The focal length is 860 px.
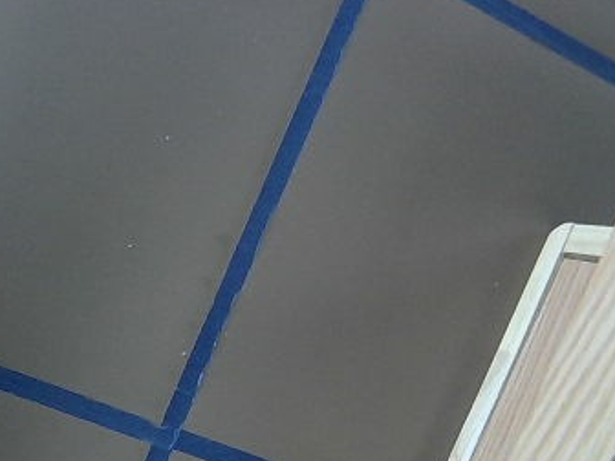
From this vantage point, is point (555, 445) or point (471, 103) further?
point (471, 103)

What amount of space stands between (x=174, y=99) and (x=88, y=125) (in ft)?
0.123

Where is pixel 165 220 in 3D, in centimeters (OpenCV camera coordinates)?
(-6.1, -0.4, 36.4)

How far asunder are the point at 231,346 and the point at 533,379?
133mm

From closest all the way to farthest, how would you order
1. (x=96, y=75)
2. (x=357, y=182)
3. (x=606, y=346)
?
(x=606, y=346)
(x=96, y=75)
(x=357, y=182)

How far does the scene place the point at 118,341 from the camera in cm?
36.1

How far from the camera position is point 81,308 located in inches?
14.00

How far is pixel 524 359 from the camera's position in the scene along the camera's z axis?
0.395 m

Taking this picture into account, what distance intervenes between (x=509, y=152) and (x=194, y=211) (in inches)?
5.90

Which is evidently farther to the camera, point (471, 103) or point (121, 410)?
point (471, 103)

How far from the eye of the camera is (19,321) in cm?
34.8

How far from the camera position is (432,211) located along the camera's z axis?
1.315ft

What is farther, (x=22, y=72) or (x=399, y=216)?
(x=399, y=216)

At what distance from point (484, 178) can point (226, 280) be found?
0.129 meters

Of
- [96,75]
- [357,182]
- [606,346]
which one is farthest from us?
[357,182]

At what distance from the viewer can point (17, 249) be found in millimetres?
346

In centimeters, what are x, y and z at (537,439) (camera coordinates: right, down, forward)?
(9.0, 8.3, 34.2)

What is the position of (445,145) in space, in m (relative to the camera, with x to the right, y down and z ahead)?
(0.062, -0.038, 0.401)

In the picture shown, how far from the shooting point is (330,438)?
39.4 centimetres

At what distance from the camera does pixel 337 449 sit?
0.395m

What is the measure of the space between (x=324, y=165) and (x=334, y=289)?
0.056m

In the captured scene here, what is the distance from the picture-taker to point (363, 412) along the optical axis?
398 mm

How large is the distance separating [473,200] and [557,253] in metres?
0.046
